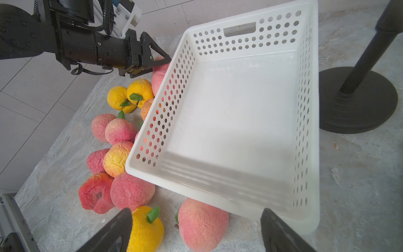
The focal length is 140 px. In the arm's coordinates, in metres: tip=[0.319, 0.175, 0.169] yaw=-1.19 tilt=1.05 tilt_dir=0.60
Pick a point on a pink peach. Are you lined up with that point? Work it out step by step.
Pink peach: pixel (202, 225)
Going straight down, the gripper lands at: (232, 220)
Offset right in the image ≈ -0.029 m
Offset up in the image ≈ -0.006 m
Image right, in the arm's axes = (cos(yaw), sin(yaw)) = (cos(-1.19), sin(-1.19)) = (0.372, -0.928)
Image up, in the arm's axes = (-sin(yaw), cos(yaw)) = (0.928, 0.372)
Move = offset right × image right + offset up × image up = -0.029 × (0.372, -0.928) + (-0.006) × (0.928, 0.372) = (-0.016, 0.025) m
Target = tip + move = (0.319, 0.175) + (-0.016, 0.025) = (0.303, 0.200) m
Distance to move = √((-0.016)² + 0.025²) = 0.030 m
Lined up (within 0.02 m)? 0.030 ≥ 0.02, so no
